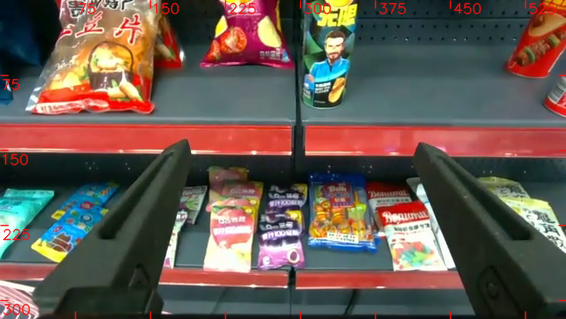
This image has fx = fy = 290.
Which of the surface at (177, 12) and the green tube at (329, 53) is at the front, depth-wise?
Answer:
It looks like the green tube at (329, 53) is nearer.
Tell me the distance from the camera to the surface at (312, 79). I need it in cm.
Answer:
About 39.9 cm from the camera.
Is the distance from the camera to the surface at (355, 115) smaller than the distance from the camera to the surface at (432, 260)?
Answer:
Yes
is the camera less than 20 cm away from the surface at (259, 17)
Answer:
No
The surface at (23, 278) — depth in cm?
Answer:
79.4 cm from the camera.
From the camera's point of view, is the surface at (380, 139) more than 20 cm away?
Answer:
Yes
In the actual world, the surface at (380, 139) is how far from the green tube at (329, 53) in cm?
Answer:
approx 13.2 cm
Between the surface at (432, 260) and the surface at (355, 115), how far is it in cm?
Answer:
Estimated: 47.6 cm.
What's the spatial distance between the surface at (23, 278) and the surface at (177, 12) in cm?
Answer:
I'd say 81.8 cm.
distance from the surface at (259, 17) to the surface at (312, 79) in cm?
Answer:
Best guess: 17.6 cm.
